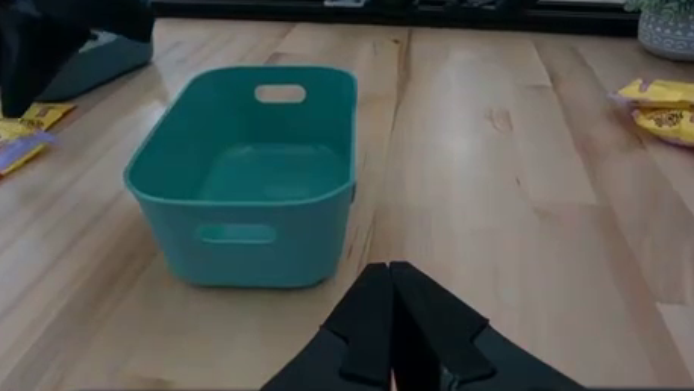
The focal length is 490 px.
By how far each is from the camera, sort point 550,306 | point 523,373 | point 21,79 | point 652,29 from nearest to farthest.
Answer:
1. point 523,373
2. point 550,306
3. point 21,79
4. point 652,29

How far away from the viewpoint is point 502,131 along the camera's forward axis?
0.379 meters

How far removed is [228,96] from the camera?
12.81 inches

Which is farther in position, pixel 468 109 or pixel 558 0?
pixel 558 0

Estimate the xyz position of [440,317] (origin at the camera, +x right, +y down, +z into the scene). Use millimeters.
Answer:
(15, 19, 77)

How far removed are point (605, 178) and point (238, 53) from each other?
37.4 centimetres

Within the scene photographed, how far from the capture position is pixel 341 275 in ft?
0.818

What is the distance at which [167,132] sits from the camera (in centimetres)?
26.6

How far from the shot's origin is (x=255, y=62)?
496 mm

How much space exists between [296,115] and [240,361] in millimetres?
178

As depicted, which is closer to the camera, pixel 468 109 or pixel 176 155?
pixel 176 155

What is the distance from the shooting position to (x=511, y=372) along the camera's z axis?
0.200 ft

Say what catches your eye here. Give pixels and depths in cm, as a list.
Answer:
- teal plastic bin (250, 167): 32.8 cm

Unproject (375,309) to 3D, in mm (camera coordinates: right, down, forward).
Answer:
(5, 19, 80)

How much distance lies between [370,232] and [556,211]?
11.4 centimetres

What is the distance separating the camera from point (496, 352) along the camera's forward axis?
2.60 inches

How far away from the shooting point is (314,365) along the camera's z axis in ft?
0.205

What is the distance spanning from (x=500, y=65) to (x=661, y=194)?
22.7 centimetres
